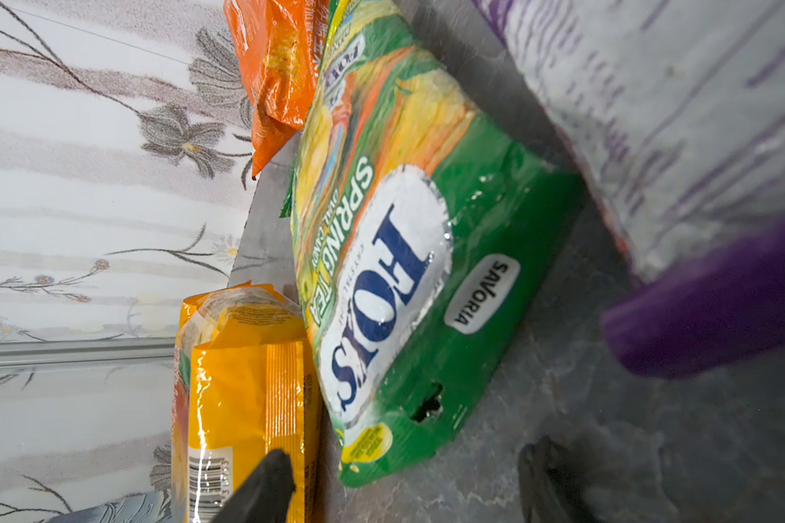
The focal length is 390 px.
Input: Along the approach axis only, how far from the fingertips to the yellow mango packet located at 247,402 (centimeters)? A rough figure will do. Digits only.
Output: 7
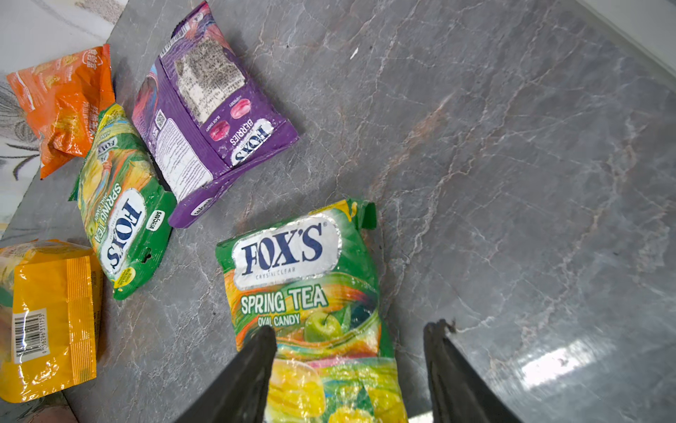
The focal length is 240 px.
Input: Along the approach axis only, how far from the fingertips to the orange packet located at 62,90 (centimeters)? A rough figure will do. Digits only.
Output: 24
